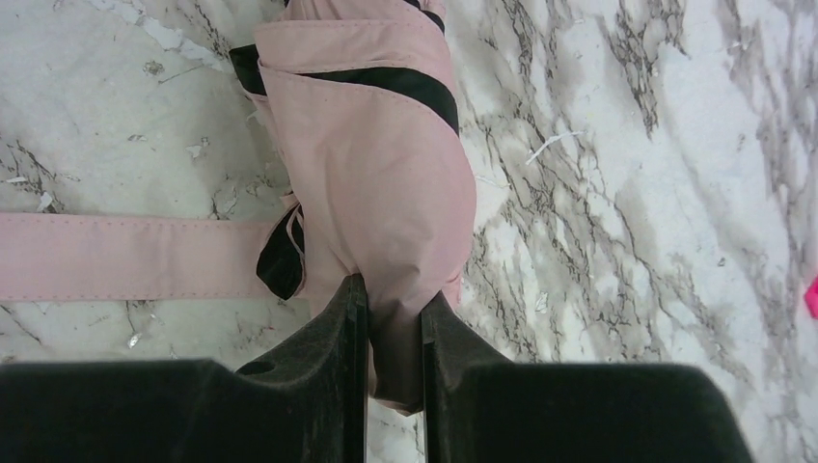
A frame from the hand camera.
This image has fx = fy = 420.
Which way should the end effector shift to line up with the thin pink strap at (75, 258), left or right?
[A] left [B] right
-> [A] left
